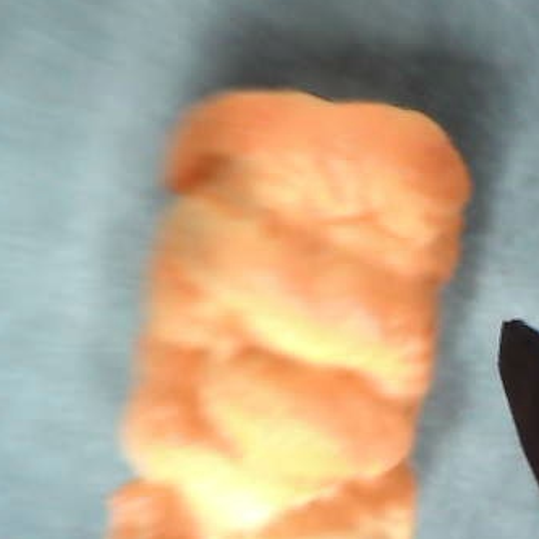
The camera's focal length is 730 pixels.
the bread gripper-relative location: right 9 millimetres, up 3 millimetres and forward 1 millimetre
